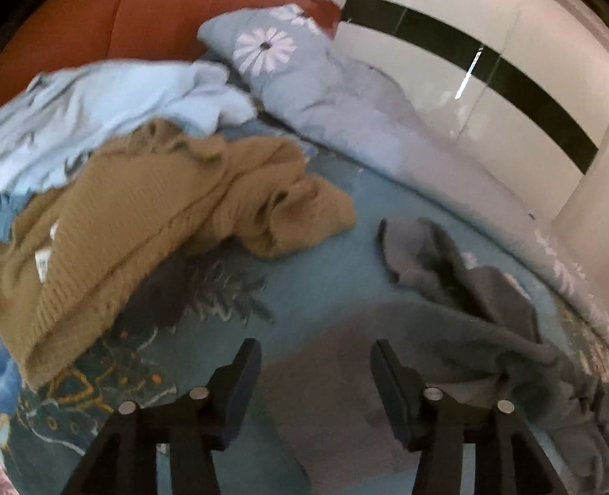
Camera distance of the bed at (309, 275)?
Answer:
232 mm
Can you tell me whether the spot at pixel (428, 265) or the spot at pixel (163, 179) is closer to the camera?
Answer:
The spot at pixel (163, 179)
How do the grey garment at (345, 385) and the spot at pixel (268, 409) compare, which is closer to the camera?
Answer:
The spot at pixel (268, 409)
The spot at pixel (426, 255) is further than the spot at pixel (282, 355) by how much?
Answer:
101 mm
